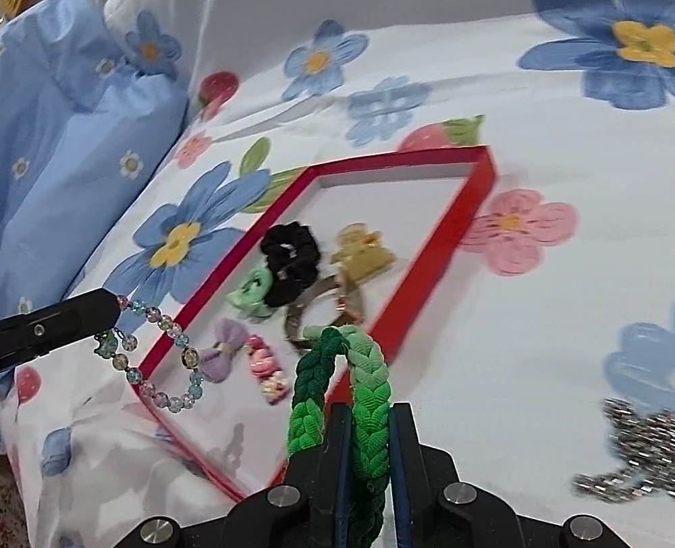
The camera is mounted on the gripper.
Does the point at (597, 405) or the point at (498, 198) sit farther from the camera?
Answer: point at (498, 198)
Give the depth of the point at (403, 204) relative to the camera. Use m.
Answer: 0.343
What is the direct line distance between the point at (403, 204) and the point at (350, 210), in m?
Answer: 0.057
Could you work out the distance between the point at (631, 119) and the point at (450, 544), in m?
Answer: 0.339
